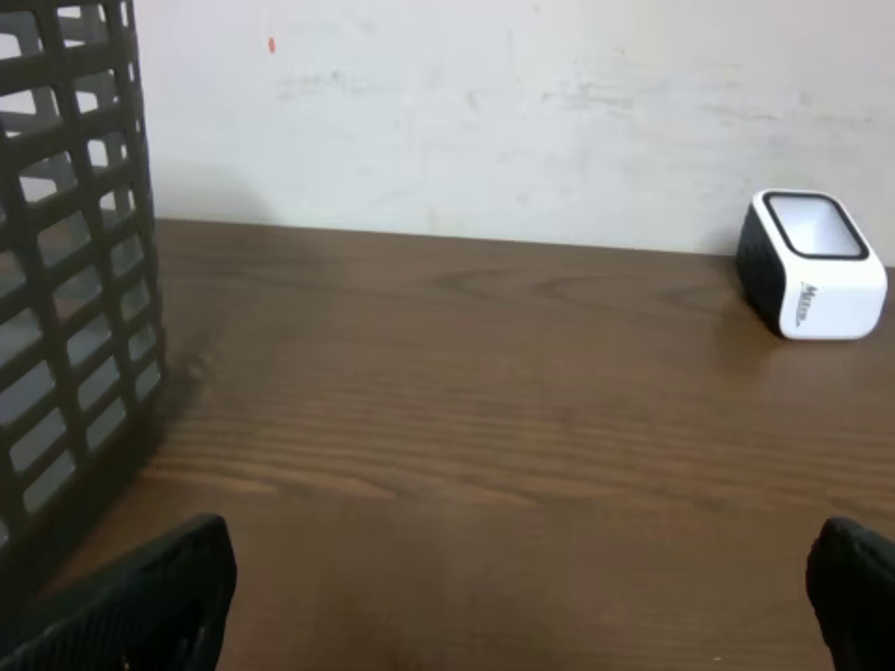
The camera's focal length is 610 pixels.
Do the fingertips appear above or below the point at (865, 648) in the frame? The fingertips appear above the point at (865, 648) in the frame.
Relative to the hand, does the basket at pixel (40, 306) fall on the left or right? From what I can see, left.
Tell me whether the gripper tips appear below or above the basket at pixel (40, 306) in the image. The gripper tips appear below the basket at pixel (40, 306) in the image.
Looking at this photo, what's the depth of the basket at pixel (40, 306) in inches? About 8.6 in.
